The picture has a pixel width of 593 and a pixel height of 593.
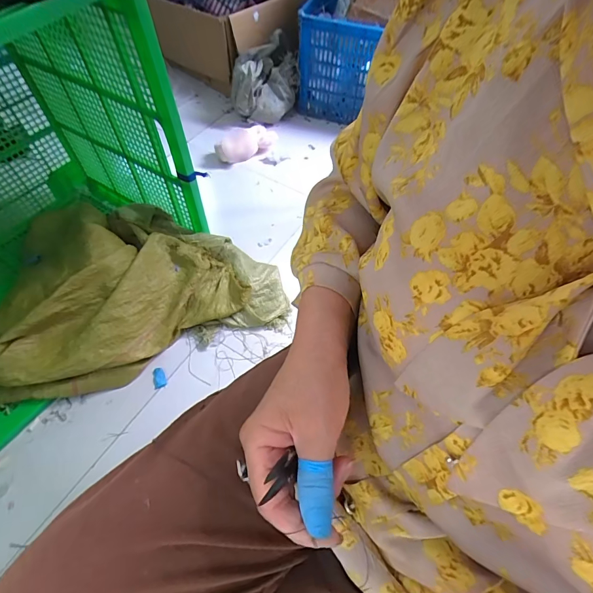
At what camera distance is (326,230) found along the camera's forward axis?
0.328m

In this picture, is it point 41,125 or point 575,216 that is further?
point 41,125

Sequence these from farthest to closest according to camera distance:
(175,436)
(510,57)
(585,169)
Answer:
(175,436), (510,57), (585,169)

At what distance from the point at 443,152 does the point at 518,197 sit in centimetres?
4.9

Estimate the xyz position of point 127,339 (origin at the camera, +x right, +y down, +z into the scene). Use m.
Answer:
(-0.401, 0.102, 0.867)

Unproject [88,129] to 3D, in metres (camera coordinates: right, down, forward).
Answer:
(-0.579, -0.465, 1.016)

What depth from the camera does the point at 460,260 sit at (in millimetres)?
200

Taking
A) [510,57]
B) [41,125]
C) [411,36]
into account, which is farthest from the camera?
[41,125]

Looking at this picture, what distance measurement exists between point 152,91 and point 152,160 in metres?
0.221

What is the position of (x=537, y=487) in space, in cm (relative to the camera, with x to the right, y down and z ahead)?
(10.9, 8.6, 16.6)

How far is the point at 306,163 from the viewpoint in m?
1.416

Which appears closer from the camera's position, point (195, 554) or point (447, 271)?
point (447, 271)

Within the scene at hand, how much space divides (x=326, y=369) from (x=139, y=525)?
0.156 m

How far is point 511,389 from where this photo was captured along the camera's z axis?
18.8 centimetres

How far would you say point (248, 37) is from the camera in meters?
1.480

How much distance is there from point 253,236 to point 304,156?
478 mm

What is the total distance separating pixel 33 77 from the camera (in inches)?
37.97

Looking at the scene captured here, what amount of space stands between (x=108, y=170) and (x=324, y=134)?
2.782ft

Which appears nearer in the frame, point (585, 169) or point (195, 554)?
point (585, 169)

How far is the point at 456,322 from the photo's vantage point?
20.0cm

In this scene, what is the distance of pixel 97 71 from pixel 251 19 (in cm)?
86.0

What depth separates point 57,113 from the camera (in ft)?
3.457

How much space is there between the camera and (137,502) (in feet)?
0.809
